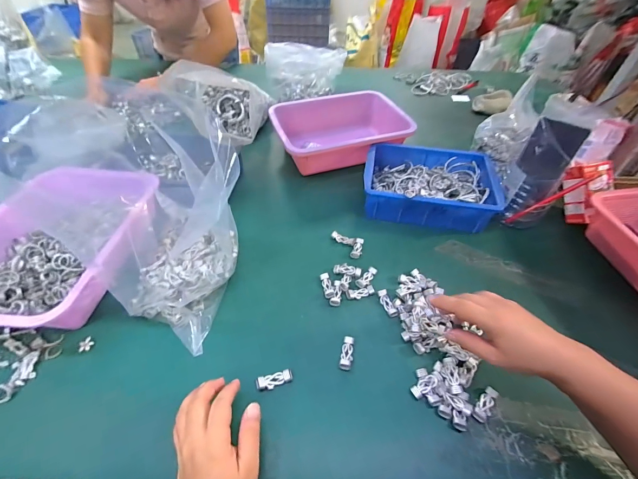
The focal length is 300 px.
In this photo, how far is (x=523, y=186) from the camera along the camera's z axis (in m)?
0.528

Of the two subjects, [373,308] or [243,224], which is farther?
[243,224]

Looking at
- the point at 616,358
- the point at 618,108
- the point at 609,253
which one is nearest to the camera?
the point at 616,358

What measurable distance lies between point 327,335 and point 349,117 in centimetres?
61.4

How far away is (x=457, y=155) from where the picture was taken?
61.7cm

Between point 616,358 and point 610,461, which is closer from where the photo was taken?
point 610,461

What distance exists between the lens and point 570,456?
0.340 meters

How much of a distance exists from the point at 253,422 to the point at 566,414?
37.2 cm

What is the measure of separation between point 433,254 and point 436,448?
31.2 cm

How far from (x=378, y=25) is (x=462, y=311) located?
8.862 feet

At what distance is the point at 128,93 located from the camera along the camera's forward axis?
2.826 ft

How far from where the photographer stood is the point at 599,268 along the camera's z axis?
0.519 metres

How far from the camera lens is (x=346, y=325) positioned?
0.437 m

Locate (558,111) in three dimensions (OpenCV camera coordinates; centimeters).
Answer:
(40.3, -21.6, 50.8)

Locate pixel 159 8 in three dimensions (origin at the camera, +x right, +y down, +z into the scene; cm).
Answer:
(-45.6, -65.8, 86.1)

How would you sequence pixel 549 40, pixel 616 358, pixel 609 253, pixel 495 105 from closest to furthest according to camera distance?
pixel 616 358 < pixel 609 253 < pixel 495 105 < pixel 549 40

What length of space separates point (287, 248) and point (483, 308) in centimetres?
32.7

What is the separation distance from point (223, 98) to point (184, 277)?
52.1 centimetres

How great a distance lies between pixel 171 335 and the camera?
426 mm

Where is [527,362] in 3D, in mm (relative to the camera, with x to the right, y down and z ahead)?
(213, 125, 307)

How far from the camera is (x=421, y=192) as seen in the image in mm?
533

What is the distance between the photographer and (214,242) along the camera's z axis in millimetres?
498

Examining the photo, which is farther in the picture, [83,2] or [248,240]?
[83,2]
